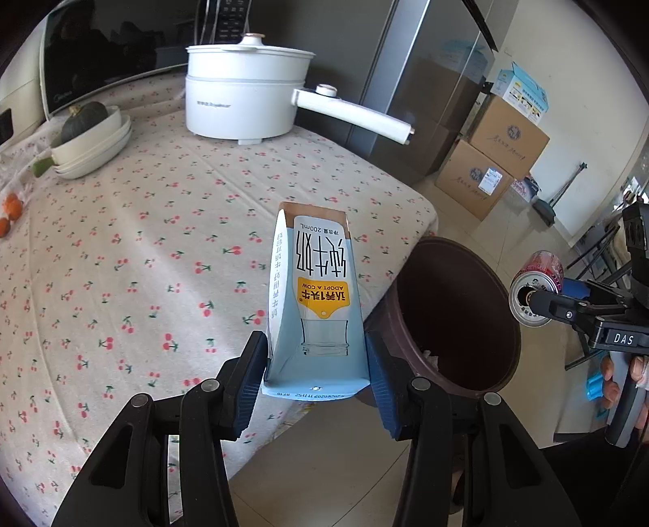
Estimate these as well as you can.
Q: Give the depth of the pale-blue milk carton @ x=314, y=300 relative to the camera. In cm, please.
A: About 11.8 centimeters.
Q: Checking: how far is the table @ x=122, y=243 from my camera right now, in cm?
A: About 21.3 centimeters.
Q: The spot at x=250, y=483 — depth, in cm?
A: About 32.6 centimeters.
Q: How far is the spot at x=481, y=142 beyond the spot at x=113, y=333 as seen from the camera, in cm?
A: About 68.5 centimeters.
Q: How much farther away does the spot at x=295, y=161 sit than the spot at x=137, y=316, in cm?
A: About 19.0 centimeters.
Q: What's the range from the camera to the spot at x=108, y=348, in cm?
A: About 15.2 centimeters.
